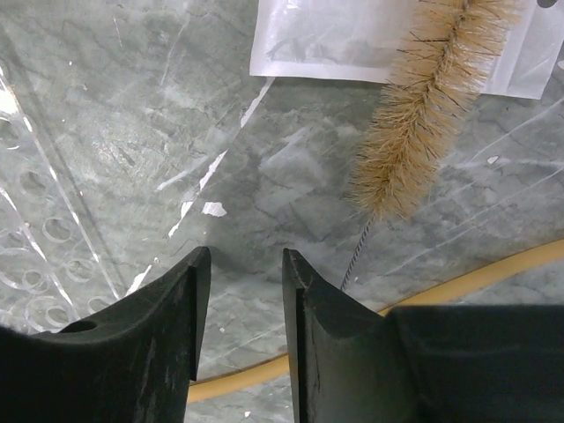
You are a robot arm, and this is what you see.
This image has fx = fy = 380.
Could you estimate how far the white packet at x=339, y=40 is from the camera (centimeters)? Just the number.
12.1
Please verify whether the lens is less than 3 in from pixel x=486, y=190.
no
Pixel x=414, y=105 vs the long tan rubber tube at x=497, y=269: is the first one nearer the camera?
yes
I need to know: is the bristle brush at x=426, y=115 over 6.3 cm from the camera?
yes
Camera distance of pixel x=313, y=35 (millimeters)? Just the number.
120
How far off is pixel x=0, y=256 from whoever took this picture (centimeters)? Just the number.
14.6
